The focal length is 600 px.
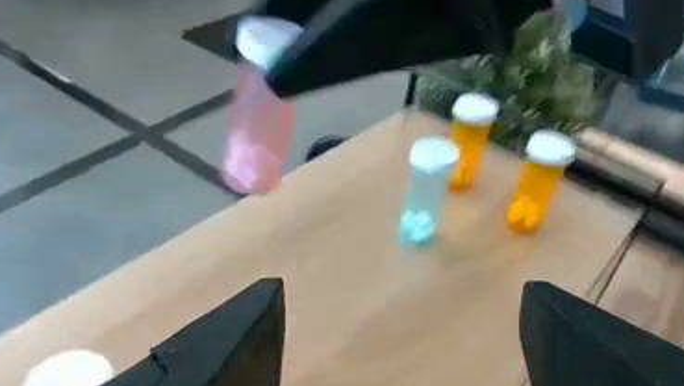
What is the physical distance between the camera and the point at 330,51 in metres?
0.18

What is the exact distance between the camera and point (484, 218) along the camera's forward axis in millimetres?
390

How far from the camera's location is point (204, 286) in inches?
12.54

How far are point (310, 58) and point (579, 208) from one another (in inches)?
11.64

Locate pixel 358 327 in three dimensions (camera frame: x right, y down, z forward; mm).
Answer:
(9, 69, 306)

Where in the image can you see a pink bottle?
[254, 127]

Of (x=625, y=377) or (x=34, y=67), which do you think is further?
(x=34, y=67)

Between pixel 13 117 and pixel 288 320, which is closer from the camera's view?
pixel 288 320

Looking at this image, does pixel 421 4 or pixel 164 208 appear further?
pixel 164 208

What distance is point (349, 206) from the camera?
1.263 feet

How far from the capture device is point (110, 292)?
1.010 feet

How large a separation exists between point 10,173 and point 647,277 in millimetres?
1881

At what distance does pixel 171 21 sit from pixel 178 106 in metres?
0.82

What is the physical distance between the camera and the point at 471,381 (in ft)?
0.94

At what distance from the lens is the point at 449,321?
1.034 feet

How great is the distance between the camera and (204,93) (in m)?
2.45

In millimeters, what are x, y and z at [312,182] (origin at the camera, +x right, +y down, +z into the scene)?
(-19, -7, 401)
